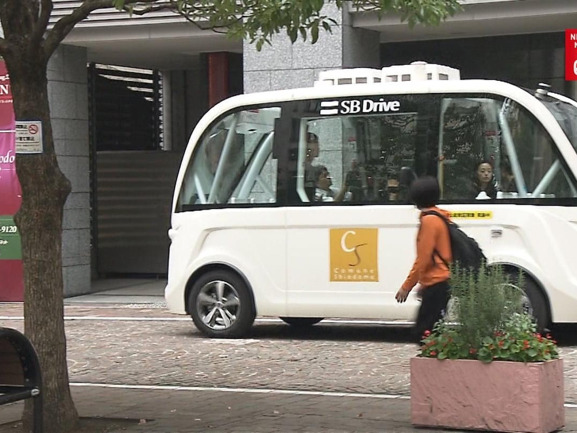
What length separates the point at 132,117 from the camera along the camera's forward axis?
2369 cm

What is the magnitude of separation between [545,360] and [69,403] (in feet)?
10.5

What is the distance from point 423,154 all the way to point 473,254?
3986 millimetres

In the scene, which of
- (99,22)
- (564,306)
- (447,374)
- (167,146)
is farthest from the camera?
(167,146)

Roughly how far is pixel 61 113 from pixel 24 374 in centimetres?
1225

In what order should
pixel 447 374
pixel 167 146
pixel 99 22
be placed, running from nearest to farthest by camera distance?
pixel 447 374, pixel 99 22, pixel 167 146

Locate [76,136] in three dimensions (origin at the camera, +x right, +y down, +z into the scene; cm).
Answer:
(-332, -125, 1952)

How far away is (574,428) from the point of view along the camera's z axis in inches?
328

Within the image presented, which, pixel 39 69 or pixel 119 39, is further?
pixel 119 39

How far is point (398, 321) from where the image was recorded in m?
15.0

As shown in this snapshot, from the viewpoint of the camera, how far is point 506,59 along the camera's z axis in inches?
750

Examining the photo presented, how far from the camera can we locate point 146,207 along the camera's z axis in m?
22.8

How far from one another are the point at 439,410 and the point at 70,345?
6.41m

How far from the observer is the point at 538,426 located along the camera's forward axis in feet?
26.1

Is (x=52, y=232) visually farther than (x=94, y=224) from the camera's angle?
No

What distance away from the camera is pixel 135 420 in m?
9.01

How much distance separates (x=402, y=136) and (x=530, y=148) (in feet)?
4.59

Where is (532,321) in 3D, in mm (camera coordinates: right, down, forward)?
(2324, 993, 11965)

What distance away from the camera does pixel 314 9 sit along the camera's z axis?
24.9ft

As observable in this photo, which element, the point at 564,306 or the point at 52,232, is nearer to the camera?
the point at 52,232

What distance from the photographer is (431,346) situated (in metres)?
8.34

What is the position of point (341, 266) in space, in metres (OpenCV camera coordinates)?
(0.56, 0.54, 13.45)

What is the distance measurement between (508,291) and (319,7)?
2.28 m
